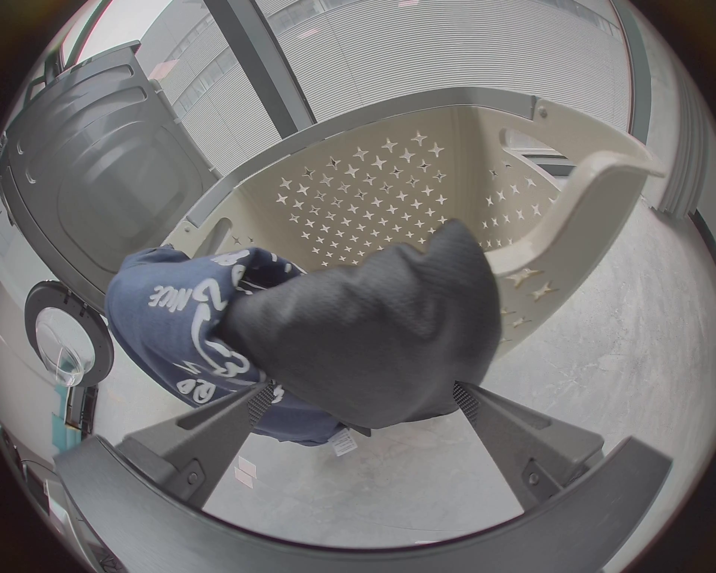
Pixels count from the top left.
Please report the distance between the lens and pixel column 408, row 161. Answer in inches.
9.2 inches.
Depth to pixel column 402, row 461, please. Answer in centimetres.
24.4 centimetres.
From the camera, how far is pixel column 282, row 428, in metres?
0.148 metres.
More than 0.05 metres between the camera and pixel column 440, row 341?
Yes.
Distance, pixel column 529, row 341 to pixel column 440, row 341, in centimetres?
36.9 centimetres.
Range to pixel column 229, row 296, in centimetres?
7.4 centimetres.
